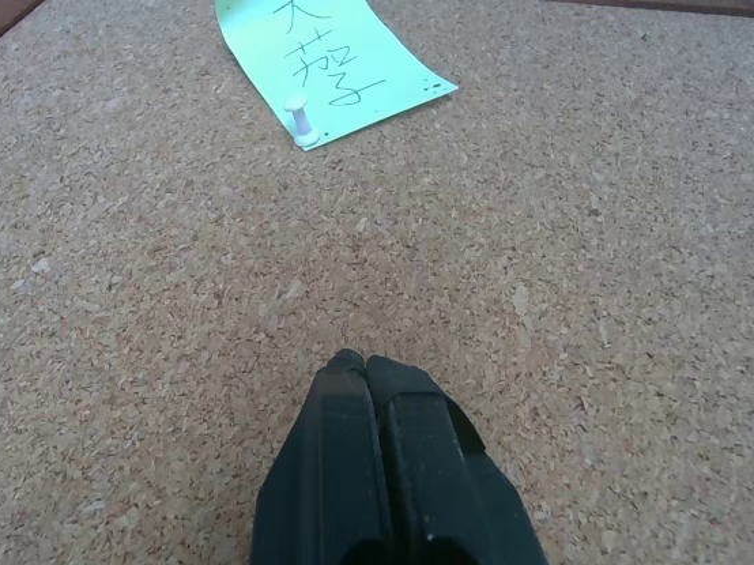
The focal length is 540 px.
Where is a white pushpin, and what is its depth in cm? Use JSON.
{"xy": [308, 136], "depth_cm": 15.0}
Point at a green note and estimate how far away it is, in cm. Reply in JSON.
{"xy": [325, 51], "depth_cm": 17.7}
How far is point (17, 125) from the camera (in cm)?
16.0
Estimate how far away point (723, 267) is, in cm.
11.9
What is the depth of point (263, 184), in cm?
14.0
